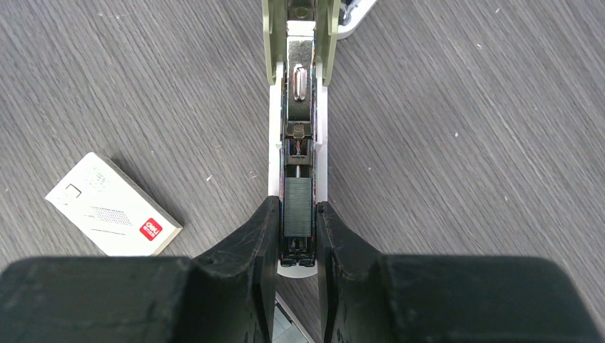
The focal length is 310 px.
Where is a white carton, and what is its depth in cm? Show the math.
Location: (110, 207)
Edges: (89, 239), (138, 186)
Span in the image = √((138 − 89)² + (239 − 186)²) = 72 px
Physical span ≈ 3.2 cm
Distance from the camera = focal length × physical span ÷ span in the image = 310 × 3.2 ÷ 72 = 13.8 cm
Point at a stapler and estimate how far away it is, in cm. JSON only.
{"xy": [298, 93], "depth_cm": 13.1}
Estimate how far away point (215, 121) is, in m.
0.166
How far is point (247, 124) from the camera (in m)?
0.167
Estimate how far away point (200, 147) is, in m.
0.164
